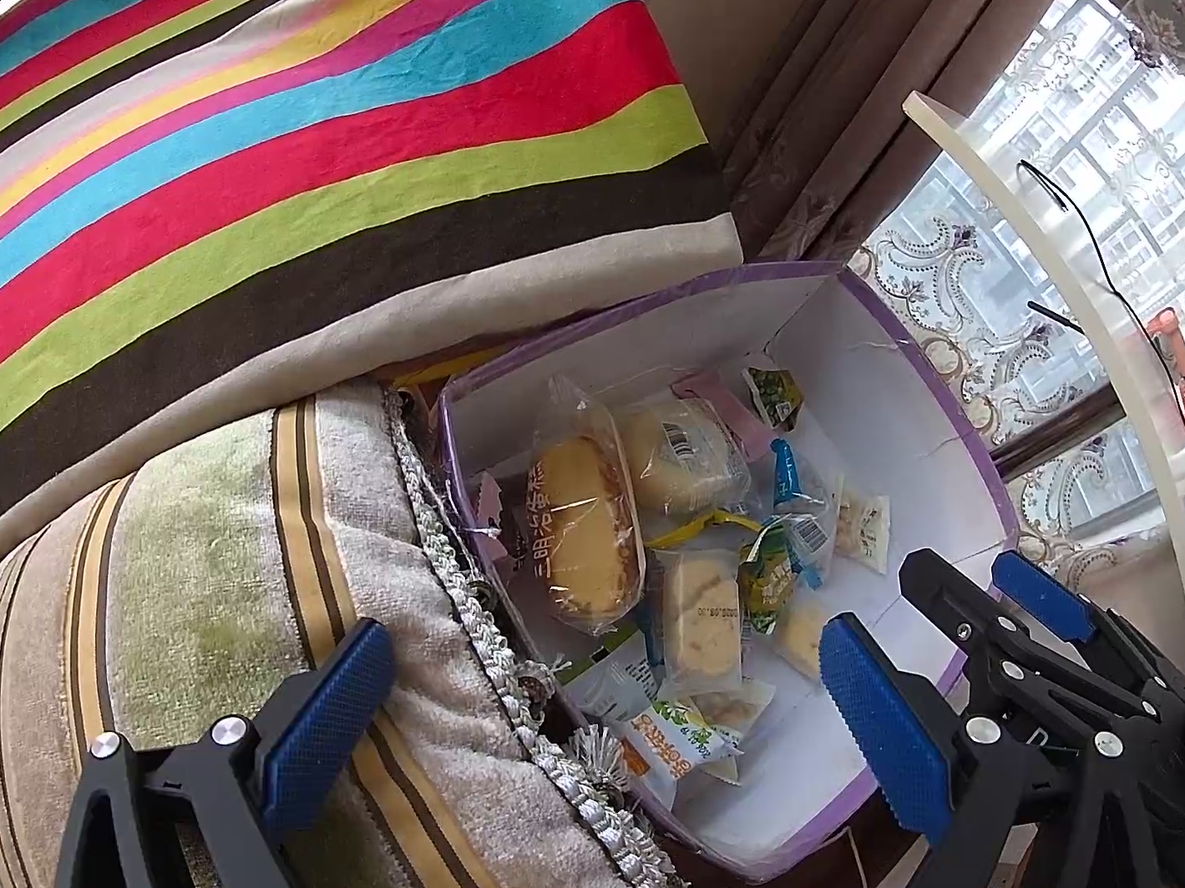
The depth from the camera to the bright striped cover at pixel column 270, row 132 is 18.9 cm.
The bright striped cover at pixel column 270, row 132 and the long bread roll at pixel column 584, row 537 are 28.4 cm apart.
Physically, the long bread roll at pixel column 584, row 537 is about 9.5 cm in length.
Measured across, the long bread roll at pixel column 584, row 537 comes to 4.7 cm.
